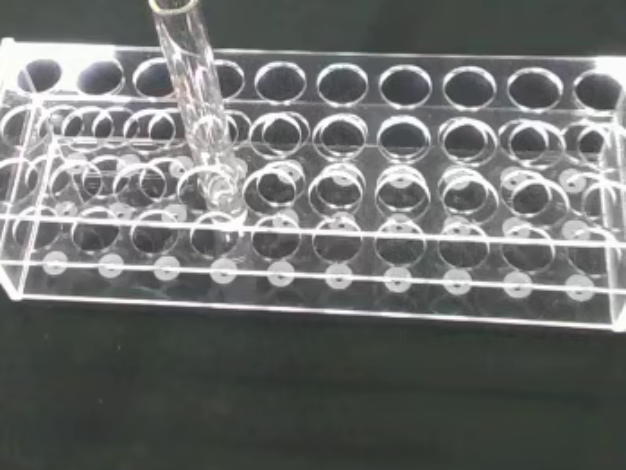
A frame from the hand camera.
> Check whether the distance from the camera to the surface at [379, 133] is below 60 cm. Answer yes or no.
Yes
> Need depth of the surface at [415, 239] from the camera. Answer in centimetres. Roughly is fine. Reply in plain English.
From where the picture was taken, the surface at [415, 239] is about 42 cm away.
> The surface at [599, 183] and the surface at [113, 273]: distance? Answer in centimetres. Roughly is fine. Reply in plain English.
Measured in 3D, the distance from the surface at [599, 183] to the surface at [113, 273] is 20 cm.
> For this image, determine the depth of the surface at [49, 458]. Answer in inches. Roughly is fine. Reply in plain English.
The distance between the lens and the surface at [49, 458] is 17 in.
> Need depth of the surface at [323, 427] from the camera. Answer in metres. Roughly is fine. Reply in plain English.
Relative to the camera, the surface at [323, 427] sits at a depth of 0.42 m.
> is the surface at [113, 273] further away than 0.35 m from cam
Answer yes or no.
Yes
